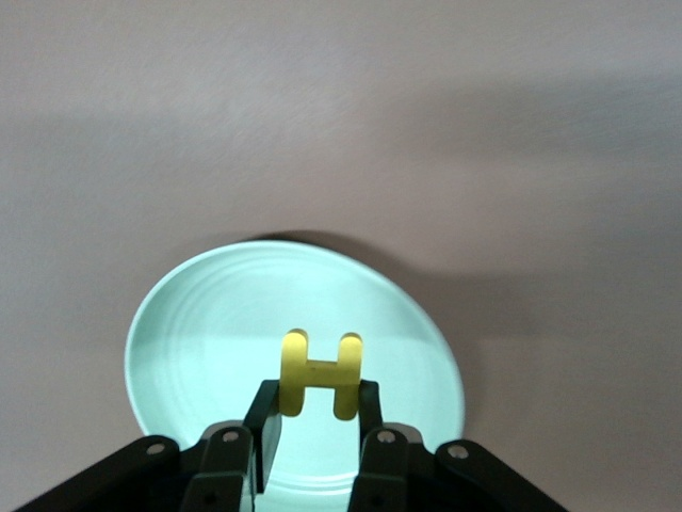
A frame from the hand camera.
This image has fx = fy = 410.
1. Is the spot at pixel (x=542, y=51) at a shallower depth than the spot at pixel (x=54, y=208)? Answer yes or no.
yes
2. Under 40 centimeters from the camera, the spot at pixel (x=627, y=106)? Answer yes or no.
yes
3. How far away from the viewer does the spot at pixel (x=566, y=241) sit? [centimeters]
about 21.2 centimeters
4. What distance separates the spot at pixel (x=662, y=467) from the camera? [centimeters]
about 24.9 centimeters
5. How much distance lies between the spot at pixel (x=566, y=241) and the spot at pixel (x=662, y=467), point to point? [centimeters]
about 16.0 centimeters
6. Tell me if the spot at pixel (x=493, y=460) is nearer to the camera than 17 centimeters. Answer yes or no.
yes
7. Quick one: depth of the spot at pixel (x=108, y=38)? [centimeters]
about 21.1 centimeters
